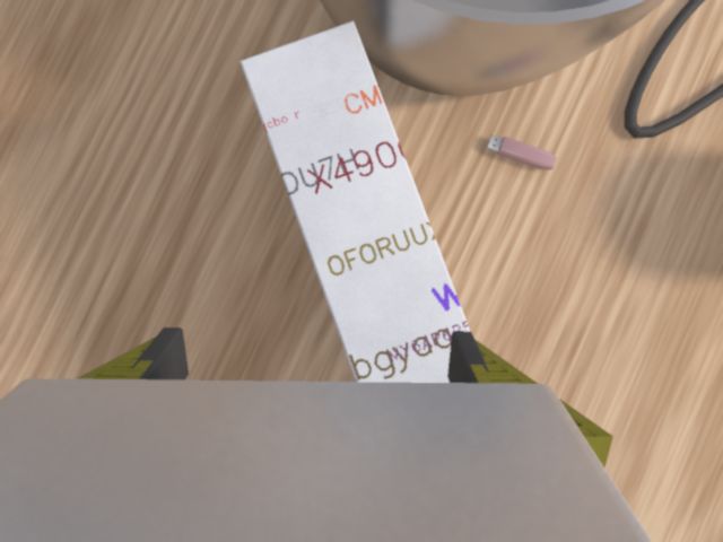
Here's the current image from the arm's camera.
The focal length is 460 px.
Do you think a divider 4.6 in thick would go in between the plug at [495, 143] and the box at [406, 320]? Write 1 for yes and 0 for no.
0
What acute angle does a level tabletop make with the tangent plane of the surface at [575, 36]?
88 degrees
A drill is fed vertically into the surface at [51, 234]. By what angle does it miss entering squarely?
0 degrees
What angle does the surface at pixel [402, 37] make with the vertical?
5 degrees
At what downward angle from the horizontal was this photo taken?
87 degrees
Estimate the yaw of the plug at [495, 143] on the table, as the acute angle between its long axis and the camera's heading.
72 degrees
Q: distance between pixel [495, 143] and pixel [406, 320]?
5.7 in
